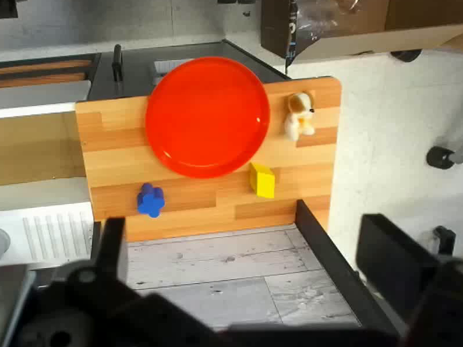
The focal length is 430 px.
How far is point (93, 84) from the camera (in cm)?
71.5
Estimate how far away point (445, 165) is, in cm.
127.8
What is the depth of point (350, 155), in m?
1.289
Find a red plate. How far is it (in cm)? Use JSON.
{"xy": [209, 108], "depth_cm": 61.4}
